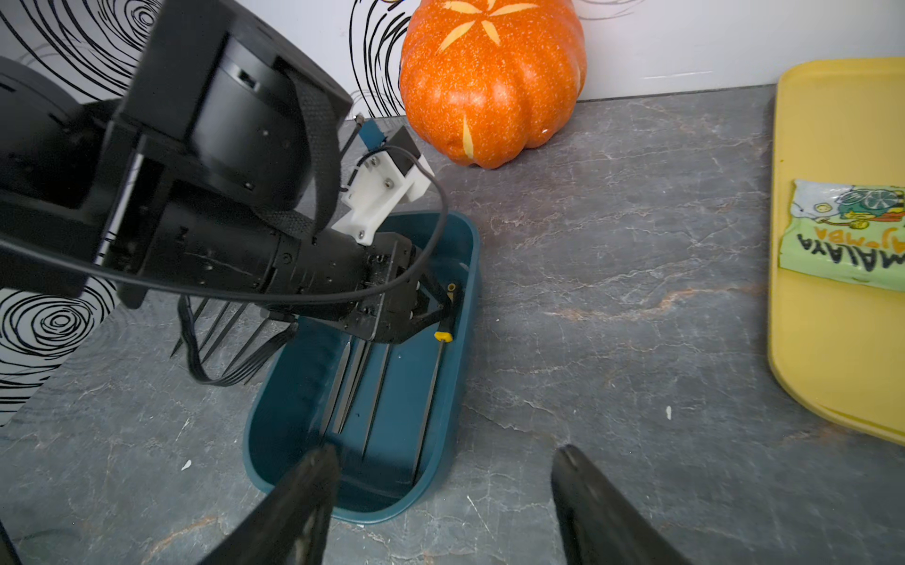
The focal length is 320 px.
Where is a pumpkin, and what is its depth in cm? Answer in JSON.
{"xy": [489, 83], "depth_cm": 33.1}
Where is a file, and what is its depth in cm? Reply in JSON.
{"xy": [434, 391], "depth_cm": 28.2}
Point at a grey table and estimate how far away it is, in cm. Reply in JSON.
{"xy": [612, 293], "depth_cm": 28.6}
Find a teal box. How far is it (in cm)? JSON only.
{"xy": [262, 440], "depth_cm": 24.8}
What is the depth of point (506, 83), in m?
0.33
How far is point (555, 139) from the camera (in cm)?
42.7
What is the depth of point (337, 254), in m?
0.19
